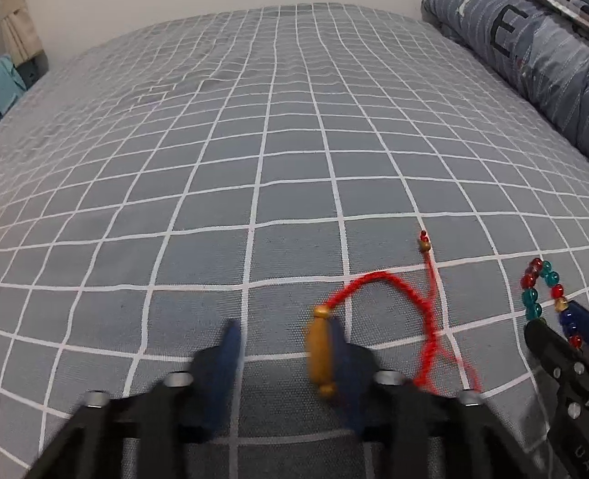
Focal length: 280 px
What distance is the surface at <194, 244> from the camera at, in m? around 0.15 metres
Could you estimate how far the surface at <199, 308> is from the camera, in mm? around 120 millimetres
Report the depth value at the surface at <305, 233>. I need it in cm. around 15 centimetres
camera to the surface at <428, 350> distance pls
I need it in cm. around 10 centimetres
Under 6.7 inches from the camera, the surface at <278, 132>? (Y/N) N
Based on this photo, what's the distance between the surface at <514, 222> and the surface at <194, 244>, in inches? around 9 inches
